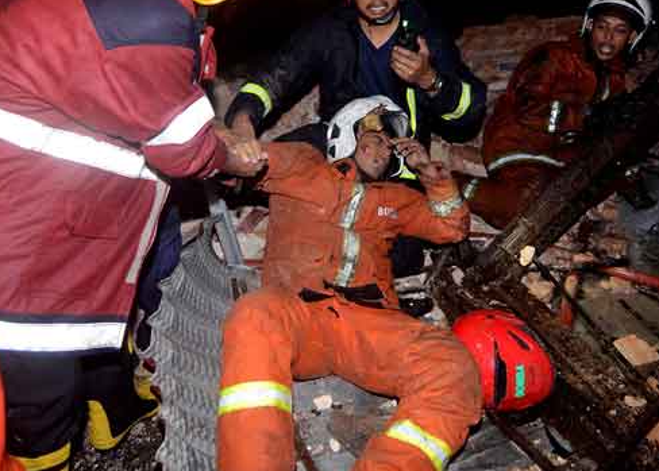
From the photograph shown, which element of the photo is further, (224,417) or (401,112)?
(401,112)

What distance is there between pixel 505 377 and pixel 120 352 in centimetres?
227

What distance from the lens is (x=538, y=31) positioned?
209 inches

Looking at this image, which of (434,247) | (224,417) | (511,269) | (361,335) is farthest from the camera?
(434,247)

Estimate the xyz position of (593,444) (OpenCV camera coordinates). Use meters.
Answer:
(1.37, 1.08, 2.69)

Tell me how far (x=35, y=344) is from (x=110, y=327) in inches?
12.5

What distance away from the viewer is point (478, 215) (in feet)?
15.3

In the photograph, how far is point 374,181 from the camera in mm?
3660

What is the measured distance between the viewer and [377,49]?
4.20 m

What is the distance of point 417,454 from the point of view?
237 centimetres

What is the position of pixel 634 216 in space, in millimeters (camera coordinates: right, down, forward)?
(2973, -184, 4980)

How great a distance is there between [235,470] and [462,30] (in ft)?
15.8

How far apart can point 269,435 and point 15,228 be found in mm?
1336

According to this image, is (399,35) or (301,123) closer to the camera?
(399,35)

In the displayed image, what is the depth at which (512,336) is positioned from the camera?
298 centimetres

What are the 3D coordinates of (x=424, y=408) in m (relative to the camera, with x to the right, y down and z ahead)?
(0.46, 0.82, 2.54)

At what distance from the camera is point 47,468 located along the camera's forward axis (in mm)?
2661

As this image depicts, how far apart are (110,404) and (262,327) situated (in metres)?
1.24

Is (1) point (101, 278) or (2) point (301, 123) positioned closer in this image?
(1) point (101, 278)

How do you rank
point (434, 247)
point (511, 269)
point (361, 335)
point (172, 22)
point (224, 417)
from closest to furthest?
point (172, 22) → point (224, 417) → point (361, 335) → point (511, 269) → point (434, 247)

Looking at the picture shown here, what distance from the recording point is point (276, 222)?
365cm

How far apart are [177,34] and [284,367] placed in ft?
5.22

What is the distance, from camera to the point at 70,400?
2.55m
